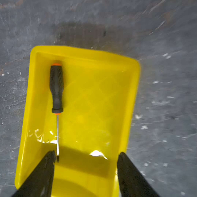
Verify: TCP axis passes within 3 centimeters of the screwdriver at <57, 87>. No
